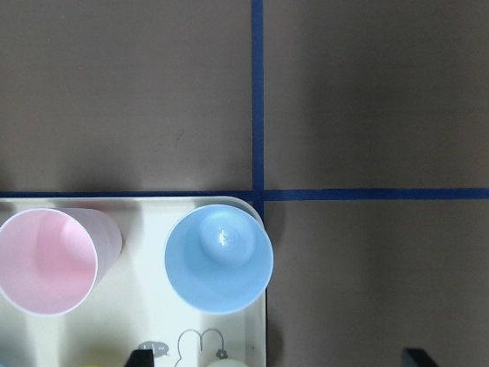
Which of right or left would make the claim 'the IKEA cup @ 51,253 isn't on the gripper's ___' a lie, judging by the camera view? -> left
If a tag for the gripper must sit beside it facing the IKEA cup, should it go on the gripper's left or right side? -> left
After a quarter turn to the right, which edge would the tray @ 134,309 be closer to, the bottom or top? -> top
